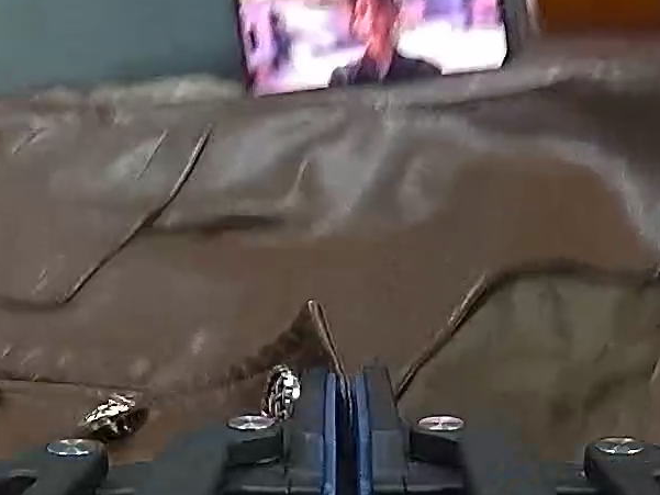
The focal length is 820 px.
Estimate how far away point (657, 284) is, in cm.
24.1
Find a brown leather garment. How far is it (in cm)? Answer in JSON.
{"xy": [573, 249], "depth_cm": 26.1}
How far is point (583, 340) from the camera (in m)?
0.228
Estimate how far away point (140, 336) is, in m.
0.280
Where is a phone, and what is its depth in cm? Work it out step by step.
Pixel: (396, 17)
Opposite edges: (240, 41), (501, 5)
Size in pixels = sqrt((501 - 240)^2 + (41 - 5)^2) = 263 px
True size: about 16.3 cm
Distance from the camera = focal length * true size / size in pixels = 820 * 16.3 / 263 = 50.8 cm
